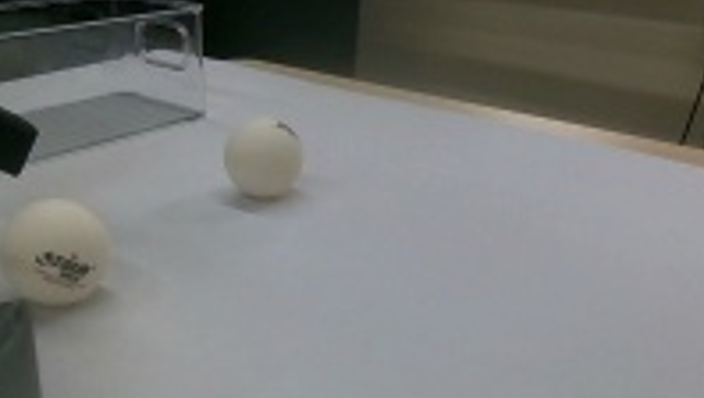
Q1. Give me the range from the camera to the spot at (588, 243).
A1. 35.0 centimeters or so.

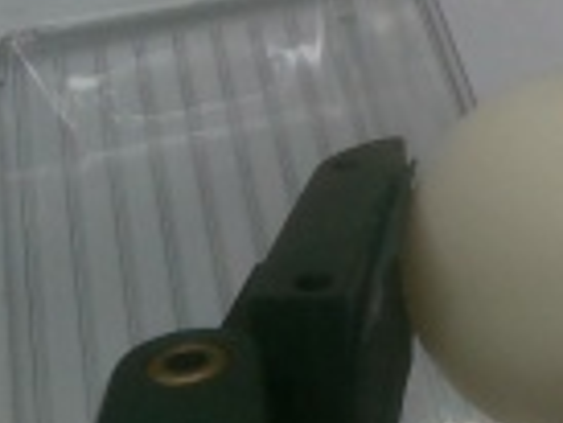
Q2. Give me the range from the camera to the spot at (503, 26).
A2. 23.9 centimeters or so.

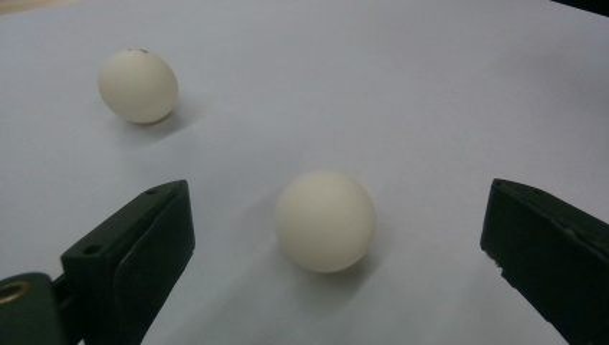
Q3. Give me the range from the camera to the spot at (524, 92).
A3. 23.6 centimeters or so.

